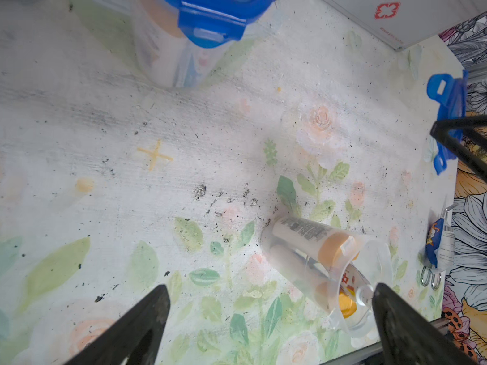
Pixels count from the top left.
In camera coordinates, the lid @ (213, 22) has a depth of 105 mm.
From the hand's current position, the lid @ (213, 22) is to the left.
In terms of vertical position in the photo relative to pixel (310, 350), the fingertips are further up.
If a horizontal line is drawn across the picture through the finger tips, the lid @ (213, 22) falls above it.
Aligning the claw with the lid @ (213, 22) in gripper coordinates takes 31 mm left and 107 mm up.
